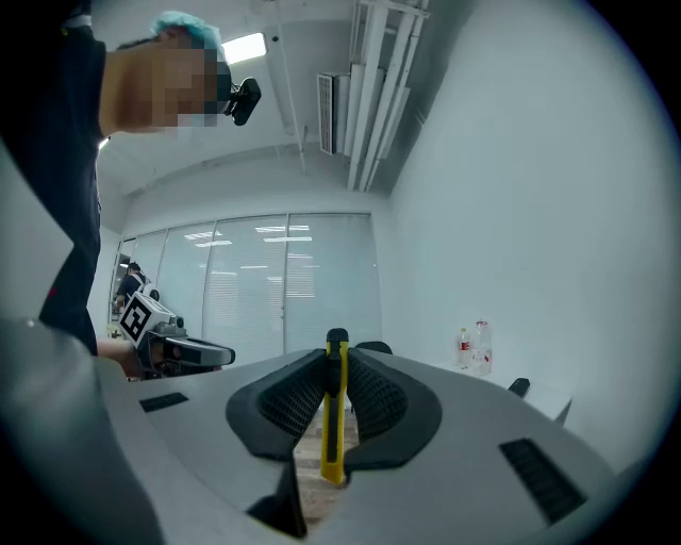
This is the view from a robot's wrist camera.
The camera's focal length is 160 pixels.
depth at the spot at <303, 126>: 1.821m
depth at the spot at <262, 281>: 1.881m
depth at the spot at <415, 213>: 1.498m
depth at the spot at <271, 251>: 1.979m
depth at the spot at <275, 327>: 1.757m
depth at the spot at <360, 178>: 2.038m
